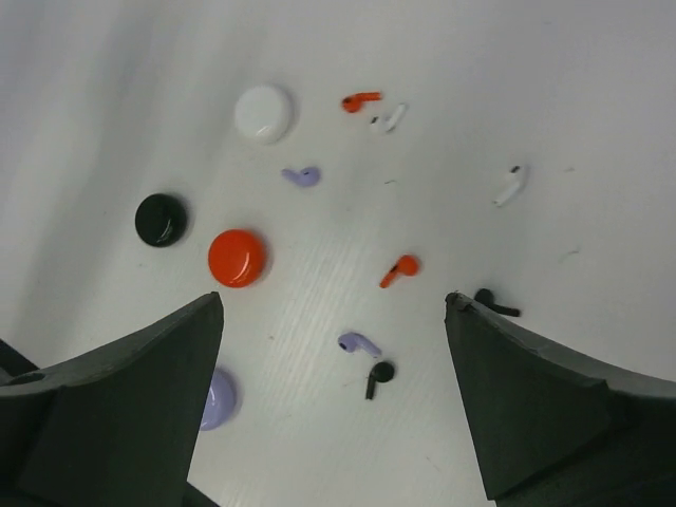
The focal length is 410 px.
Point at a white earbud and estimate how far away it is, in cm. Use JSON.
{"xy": [381, 124], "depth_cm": 31.3}
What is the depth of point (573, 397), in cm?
7.0
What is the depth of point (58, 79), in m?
0.429
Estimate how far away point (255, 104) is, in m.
0.338
